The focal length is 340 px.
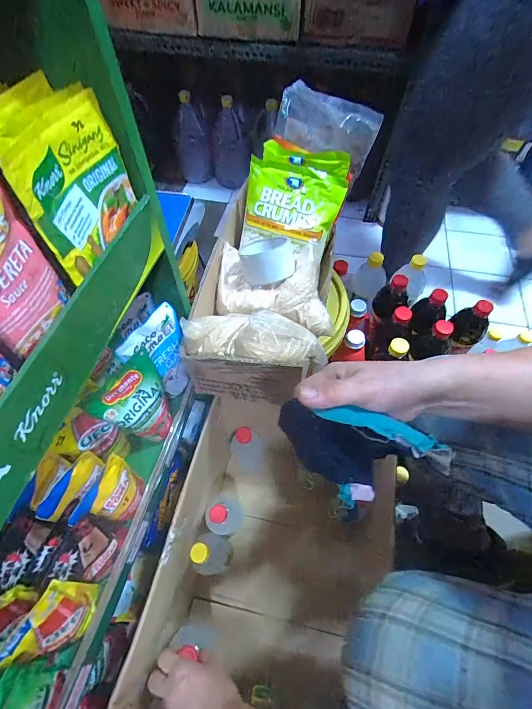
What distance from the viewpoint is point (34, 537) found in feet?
1.192

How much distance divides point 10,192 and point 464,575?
815 mm

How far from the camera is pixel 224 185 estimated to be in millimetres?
1445

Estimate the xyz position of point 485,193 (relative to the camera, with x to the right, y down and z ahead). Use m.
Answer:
(0.561, -0.410, 0.864)

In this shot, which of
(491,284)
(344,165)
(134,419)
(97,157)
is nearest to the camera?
(97,157)

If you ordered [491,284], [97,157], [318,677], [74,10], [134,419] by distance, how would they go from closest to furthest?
1. [74,10]
2. [97,157]
3. [134,419]
4. [318,677]
5. [491,284]

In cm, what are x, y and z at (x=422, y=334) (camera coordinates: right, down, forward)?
(32.8, -4.2, 70.8)

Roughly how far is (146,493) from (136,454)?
71mm

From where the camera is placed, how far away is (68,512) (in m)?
0.363

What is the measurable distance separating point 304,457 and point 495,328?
38.28 inches

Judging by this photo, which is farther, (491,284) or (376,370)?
(491,284)

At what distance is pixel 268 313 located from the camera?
45.6cm

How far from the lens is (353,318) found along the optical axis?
72.0 cm

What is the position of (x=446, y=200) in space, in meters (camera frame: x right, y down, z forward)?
(0.413, -0.352, 0.773)

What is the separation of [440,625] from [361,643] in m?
0.061

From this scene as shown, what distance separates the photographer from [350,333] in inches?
26.64

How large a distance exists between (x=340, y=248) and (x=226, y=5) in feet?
2.233

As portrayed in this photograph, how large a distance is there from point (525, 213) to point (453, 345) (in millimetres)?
864

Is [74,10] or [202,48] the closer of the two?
[74,10]

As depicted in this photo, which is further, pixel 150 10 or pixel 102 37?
pixel 150 10

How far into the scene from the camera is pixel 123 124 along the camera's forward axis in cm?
28.0

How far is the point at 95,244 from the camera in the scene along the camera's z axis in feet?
0.930

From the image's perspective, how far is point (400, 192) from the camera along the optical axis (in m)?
0.704
